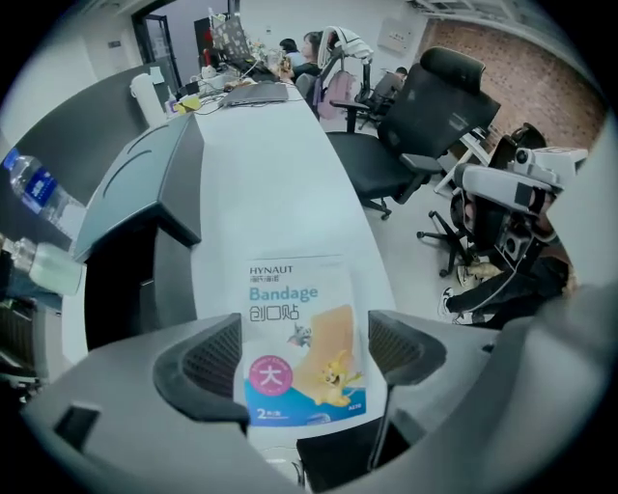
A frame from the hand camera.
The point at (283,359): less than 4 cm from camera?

nope

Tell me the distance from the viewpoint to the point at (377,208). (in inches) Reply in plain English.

Looking through the camera, the point at (377,208) is about 44.6 in away.

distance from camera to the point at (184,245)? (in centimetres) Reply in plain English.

In this image, the depth of the point at (184,245) is roughly 12.0 cm.

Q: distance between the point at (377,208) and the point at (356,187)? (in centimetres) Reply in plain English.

The Euclidean distance from the point at (377,208) to the point at (356,187) measures 68.5 cm.

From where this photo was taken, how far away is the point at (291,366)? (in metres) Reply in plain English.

The point at (291,366) has a depth from the camera of 0.085 m.

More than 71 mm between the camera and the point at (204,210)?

yep

